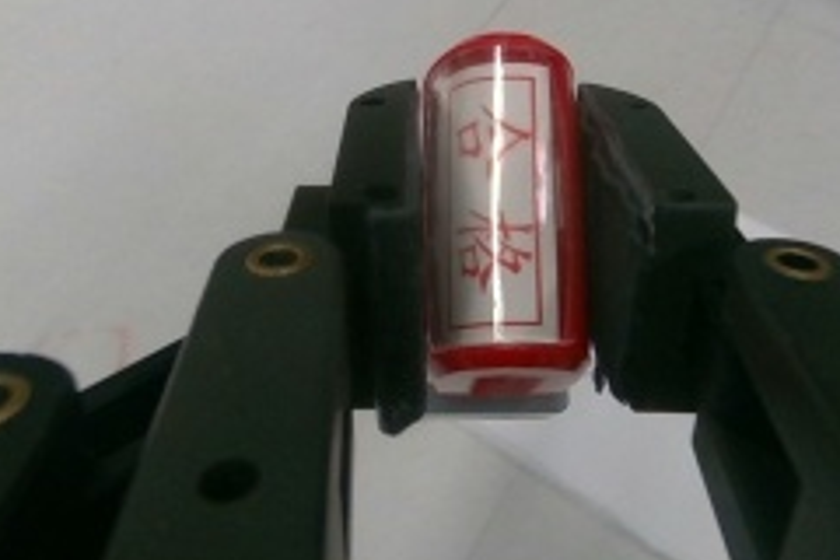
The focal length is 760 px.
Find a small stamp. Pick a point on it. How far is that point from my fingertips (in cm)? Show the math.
Where the fingertips would meet: at (478, 187), depth ≈ 10.8 cm
Small stamp: at (505, 222), depth ≈ 10.2 cm
Ahead = object depth - fingertip depth = 10.2 - 10.8 = -0.6 cm
Right of the fingertips ≈ 0.3 cm
Down from the fingertips ≈ 0.5 cm
Total distance = sqrt(ahead^2 + right^2 + down^2) = sqrt((-0.6)^2 + 0.3^2 + 0.5^2) = 0.8 cm
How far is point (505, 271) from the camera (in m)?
0.100
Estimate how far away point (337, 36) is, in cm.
28.4
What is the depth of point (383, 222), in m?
0.083
